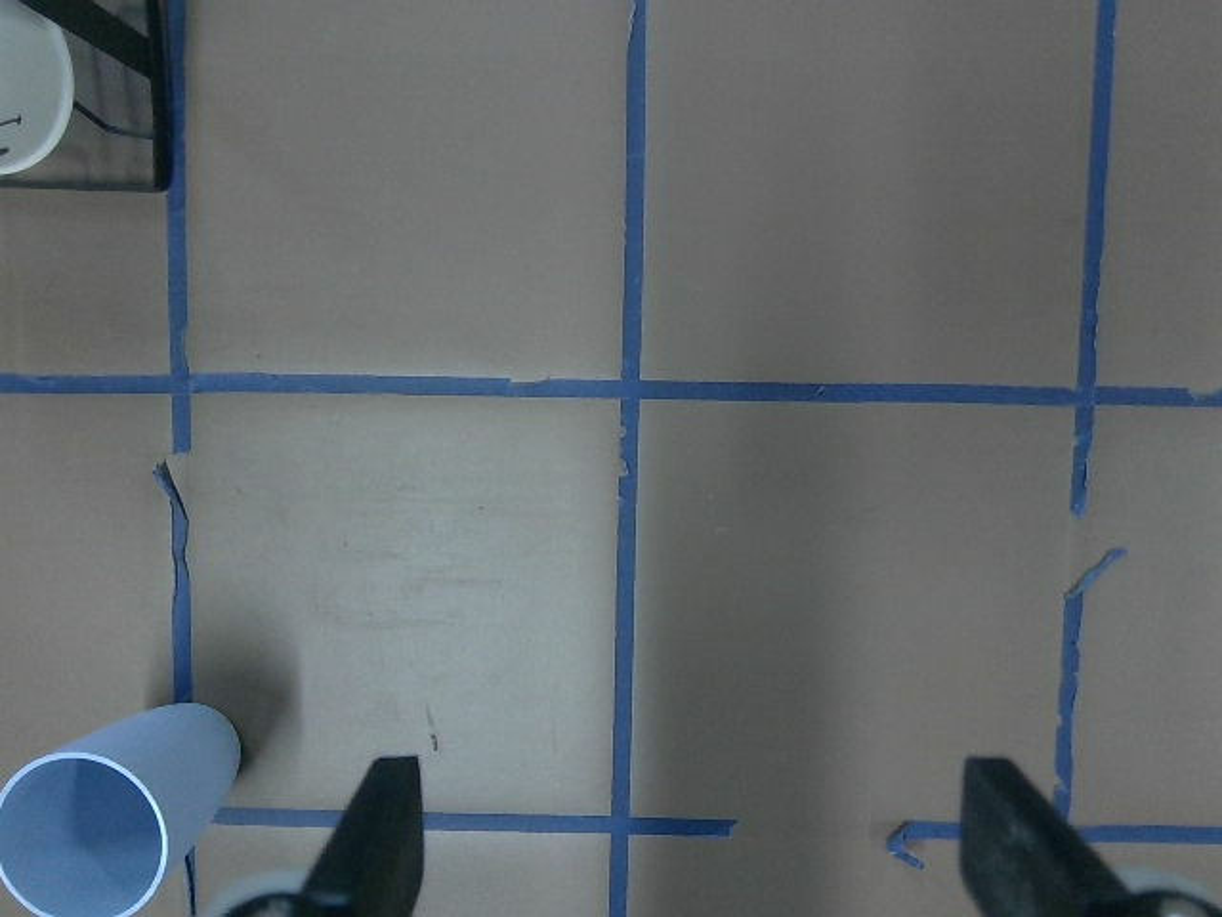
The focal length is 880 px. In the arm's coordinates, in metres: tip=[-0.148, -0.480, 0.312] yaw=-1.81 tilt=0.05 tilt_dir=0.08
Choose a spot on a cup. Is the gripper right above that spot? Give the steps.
Cup: pixel (100, 816)
Where the gripper would land: (649, 533)
Offset right in the picture ≈ -0.275 m
Offset up in the picture ≈ -0.134 m
Picture right, in the arm's axes = (cos(yaw), sin(yaw)) = (cos(-1.81), sin(-1.81)) = (-0.237, -0.972)
Picture up, in the arm's axes = (-sin(yaw), cos(yaw)) = (0.972, -0.237)
Move = offset right × picture right + offset up × picture up = -0.275 × (-0.237, -0.972) + (-0.134) × (0.972, -0.237) = (-0.065, 0.299) m
Target = tip + move = (-0.148, -0.480) + (-0.065, 0.299) = (-0.213, -0.181) m
Distance to move = √((-0.065)² + 0.299²) = 0.306 m
Lined up (within 0.02 m)? 0.306 ≥ 0.02, so no
